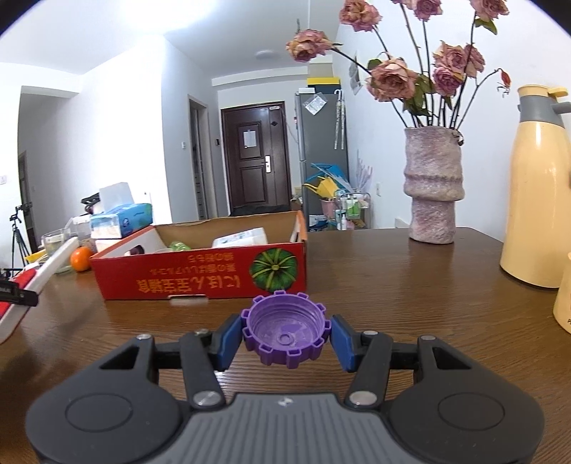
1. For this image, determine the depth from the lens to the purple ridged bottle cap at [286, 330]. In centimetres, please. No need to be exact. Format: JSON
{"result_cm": 15}
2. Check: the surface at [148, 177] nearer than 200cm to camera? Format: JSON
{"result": false}
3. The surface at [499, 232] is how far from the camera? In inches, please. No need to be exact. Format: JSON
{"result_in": 22}
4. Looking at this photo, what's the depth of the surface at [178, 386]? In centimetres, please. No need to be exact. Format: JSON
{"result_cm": 19}
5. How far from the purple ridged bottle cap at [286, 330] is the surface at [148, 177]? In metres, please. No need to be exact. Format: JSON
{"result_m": 3.00}
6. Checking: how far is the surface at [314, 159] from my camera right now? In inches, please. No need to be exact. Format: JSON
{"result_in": 115}
